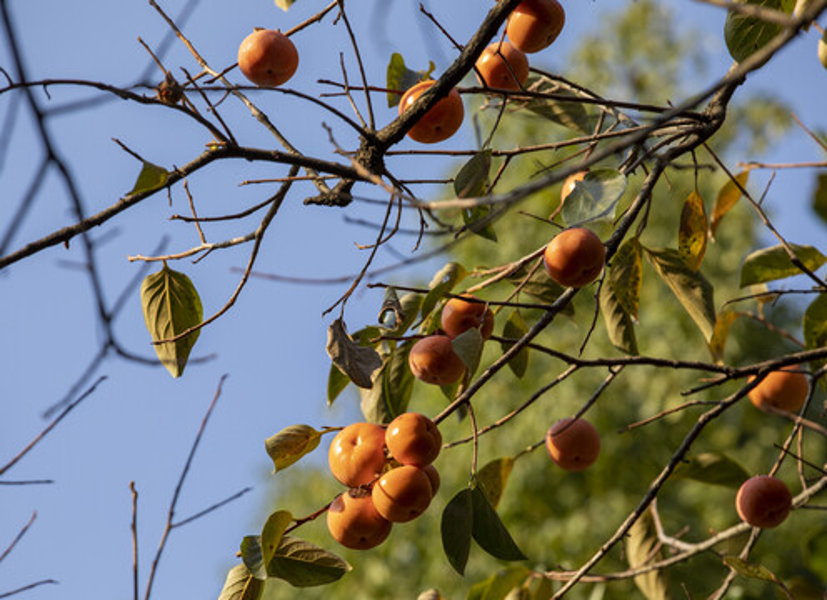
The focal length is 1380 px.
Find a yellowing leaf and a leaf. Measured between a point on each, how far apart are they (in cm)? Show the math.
Yellowing leaf: at (692, 232), depth ~ 148.5 cm
Leaf: at (170, 315), depth ~ 133.7 cm
Gap across the image ~ 54.5 cm
Depth gap = 148.5 - 133.7 = 14.8 cm
Straight-line distance = sqrt(gap across the image**2 + depth gap**2) = sqrt(54.5**2 + 14.8**2) = 56.5 cm
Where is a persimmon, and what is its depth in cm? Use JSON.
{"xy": [436, 114], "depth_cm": 132.3}
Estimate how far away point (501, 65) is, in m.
1.419
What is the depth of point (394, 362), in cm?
142.9
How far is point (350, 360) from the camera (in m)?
1.266
